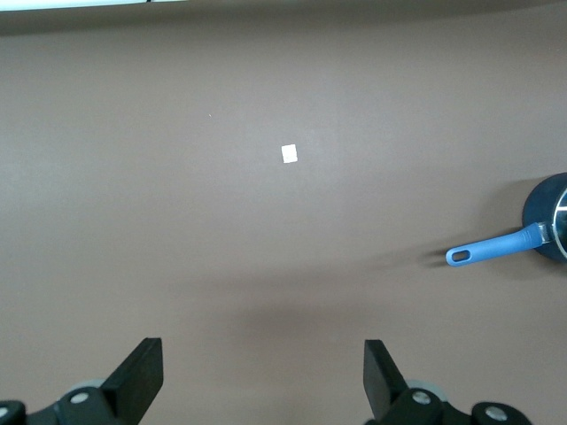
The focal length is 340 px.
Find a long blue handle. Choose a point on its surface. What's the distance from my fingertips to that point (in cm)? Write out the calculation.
Where the fingertips would meet: at (264, 346), depth ≈ 16.4 cm
Long blue handle: at (526, 239), depth ≈ 52.1 cm
Forward = object depth - fingertip depth = 52.1 - 16.4 = 35.7 cm
Right of the fingertips ≈ 37.8 cm
Down from the fingertips ≈ -2.7 cm
Distance = √(forward² + right² + down²) = √(35.7² + 37.8² + (-2.7)²) = 52.1 cm
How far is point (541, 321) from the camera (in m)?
0.611
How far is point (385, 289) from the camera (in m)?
0.622
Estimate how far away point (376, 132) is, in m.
0.608
